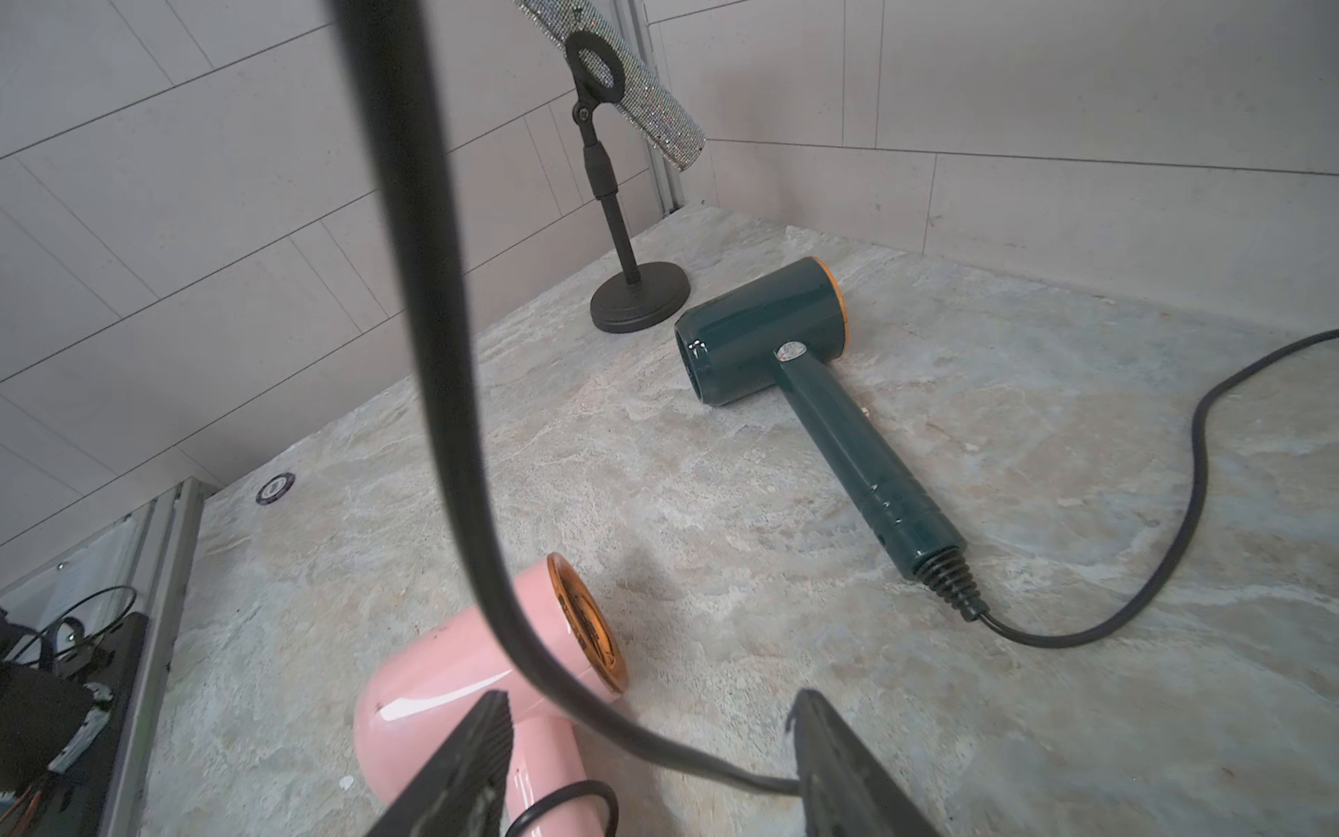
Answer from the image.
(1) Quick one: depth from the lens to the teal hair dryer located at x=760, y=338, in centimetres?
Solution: Seen from the camera, the teal hair dryer located at x=760, y=338 lies at a depth of 33.8 centimetres.
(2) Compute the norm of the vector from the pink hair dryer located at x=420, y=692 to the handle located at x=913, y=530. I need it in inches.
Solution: The estimated distance from the handle located at x=913, y=530 to the pink hair dryer located at x=420, y=692 is 9.7 inches.
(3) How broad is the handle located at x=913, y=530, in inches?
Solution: A grasp on the handle located at x=913, y=530 requires a jaw opening of about 1.4 inches.
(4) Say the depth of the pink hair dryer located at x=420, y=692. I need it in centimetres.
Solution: Looking through the camera, the pink hair dryer located at x=420, y=692 is about 21.3 centimetres away.
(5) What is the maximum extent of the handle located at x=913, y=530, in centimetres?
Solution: The true length of the handle located at x=913, y=530, not its pixel size, is 15.9 centimetres.
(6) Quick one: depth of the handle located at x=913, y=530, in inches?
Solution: The distance between the lens and the handle located at x=913, y=530 is 9.3 inches.
